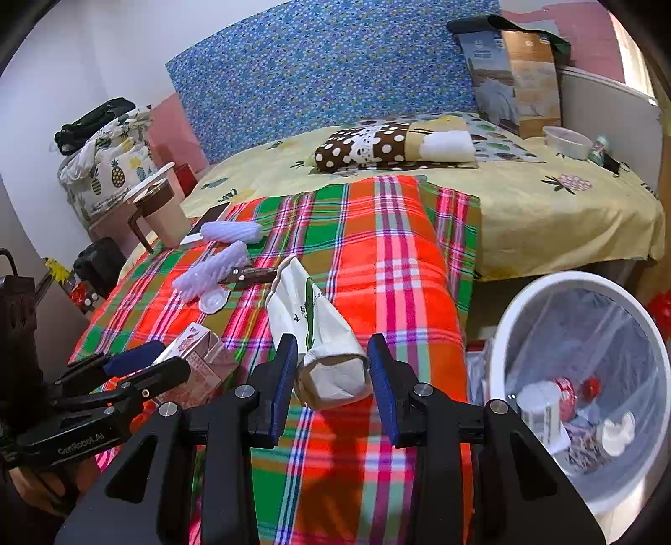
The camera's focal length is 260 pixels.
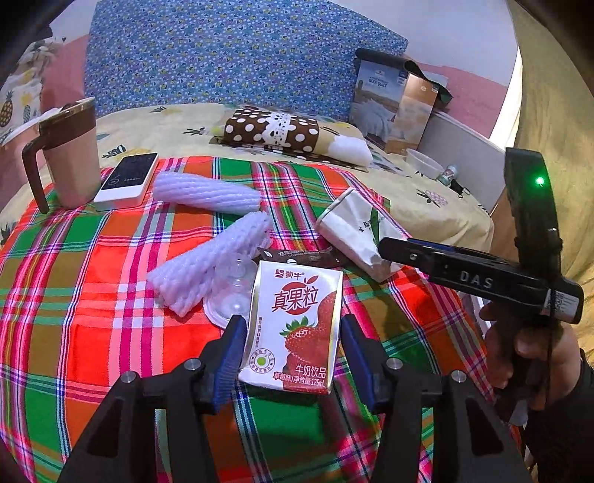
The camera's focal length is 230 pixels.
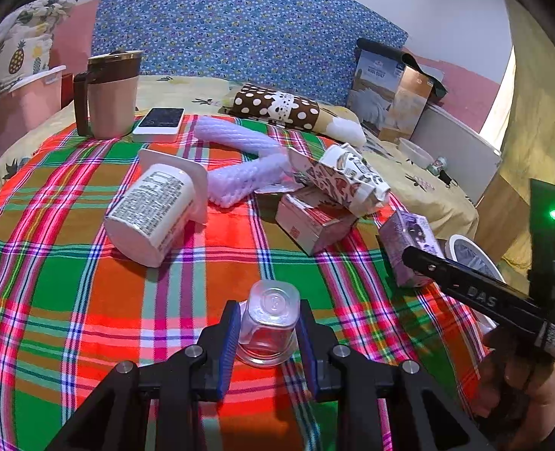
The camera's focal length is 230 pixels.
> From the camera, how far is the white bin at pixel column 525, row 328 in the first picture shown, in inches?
I'd say 8.3 in.
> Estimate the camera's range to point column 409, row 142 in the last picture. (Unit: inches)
Depth: 45.7 in.
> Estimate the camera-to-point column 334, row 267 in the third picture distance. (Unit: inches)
It's roughly 7.8 in from the lens.
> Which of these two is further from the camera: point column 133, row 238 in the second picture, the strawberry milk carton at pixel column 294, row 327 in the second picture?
Point column 133, row 238 in the second picture, it's more distant.
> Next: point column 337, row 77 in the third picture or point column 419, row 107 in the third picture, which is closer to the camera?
point column 419, row 107 in the third picture
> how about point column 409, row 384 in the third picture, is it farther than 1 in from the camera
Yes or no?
Yes.
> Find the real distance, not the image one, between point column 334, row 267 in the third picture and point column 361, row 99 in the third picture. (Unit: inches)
55.3 in
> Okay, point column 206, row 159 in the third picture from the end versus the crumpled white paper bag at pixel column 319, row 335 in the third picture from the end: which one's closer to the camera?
It looks like the crumpled white paper bag at pixel column 319, row 335 in the third picture from the end is nearer.
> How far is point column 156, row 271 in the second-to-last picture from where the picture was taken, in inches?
About 5.1 in from the camera.
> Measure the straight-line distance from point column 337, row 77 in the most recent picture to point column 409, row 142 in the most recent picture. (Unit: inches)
It's about 23.9 in.
